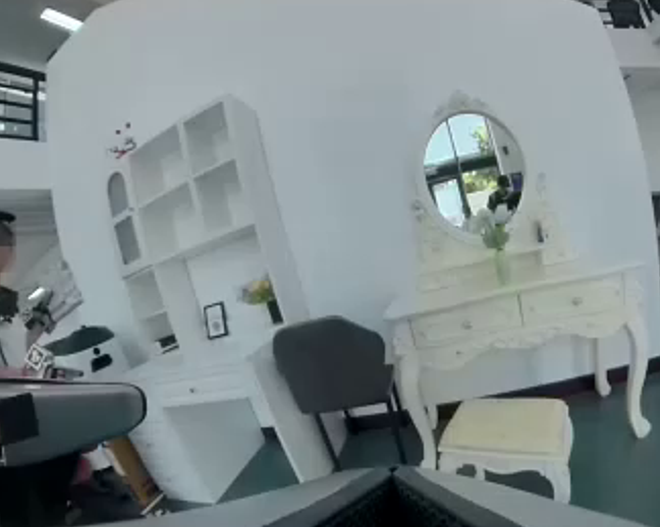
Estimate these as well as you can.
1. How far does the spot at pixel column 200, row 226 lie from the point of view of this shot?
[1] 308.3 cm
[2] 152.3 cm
2
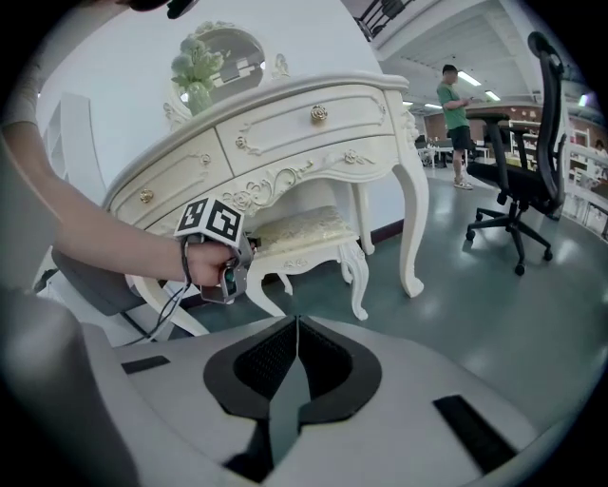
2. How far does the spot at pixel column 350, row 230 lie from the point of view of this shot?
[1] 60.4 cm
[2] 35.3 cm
2
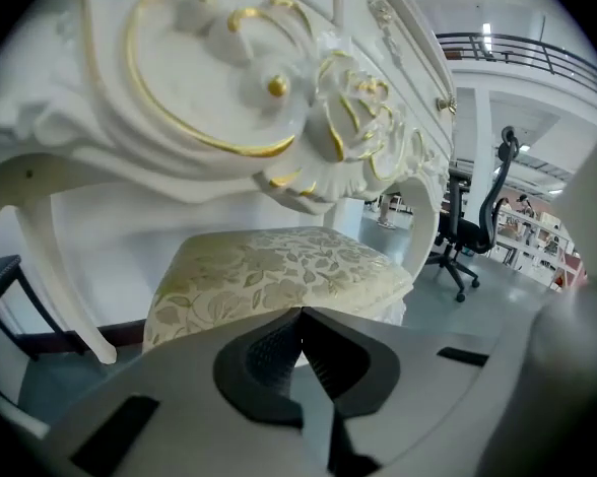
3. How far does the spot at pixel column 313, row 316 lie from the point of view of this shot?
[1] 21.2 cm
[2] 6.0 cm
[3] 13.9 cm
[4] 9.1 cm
4
